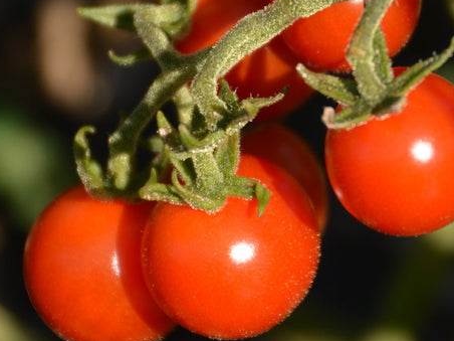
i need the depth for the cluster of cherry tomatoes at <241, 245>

0.174 m

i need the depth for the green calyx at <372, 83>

0.159 m

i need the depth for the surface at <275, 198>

0.179 m

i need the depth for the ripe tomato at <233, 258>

0.174 m

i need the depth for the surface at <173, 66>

0.179 m

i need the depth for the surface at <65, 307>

0.187 m

